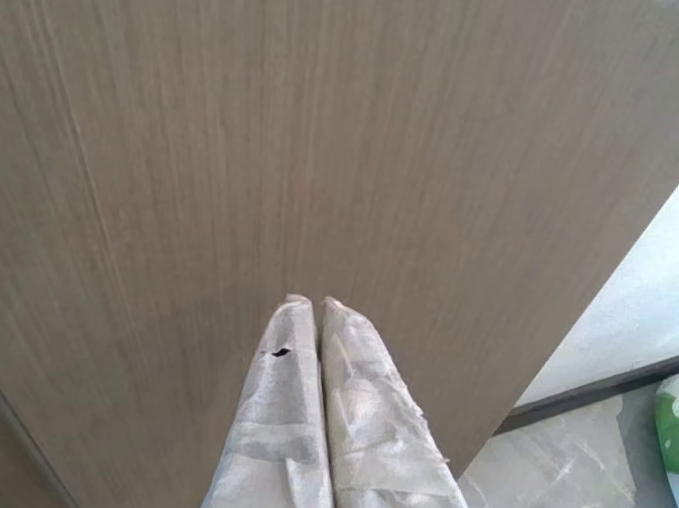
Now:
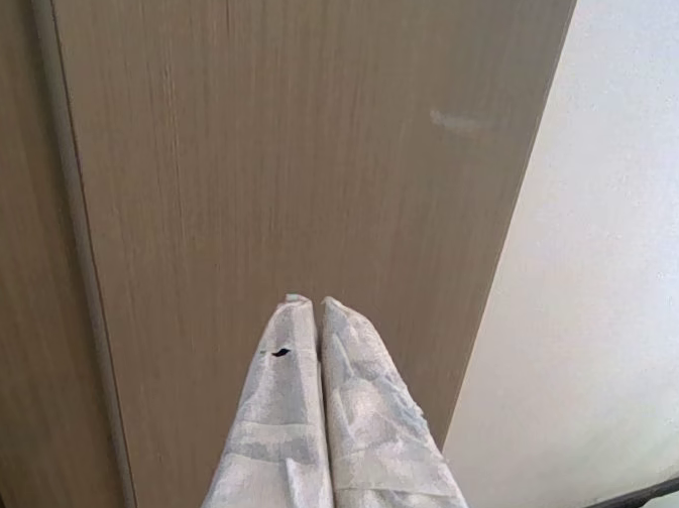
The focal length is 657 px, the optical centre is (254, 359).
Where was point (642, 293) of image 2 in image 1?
out of view
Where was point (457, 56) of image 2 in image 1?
out of view
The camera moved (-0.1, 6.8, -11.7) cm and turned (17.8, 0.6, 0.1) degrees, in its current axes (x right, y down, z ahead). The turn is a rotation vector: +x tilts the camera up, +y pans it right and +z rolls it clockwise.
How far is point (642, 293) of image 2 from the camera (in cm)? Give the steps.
In image 1: out of view, so can't triangulate
Depth by eye ≈ 65.2 cm
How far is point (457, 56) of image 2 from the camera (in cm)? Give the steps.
In image 1: out of view, so can't triangulate
Depth by eye ≈ 23.8 cm
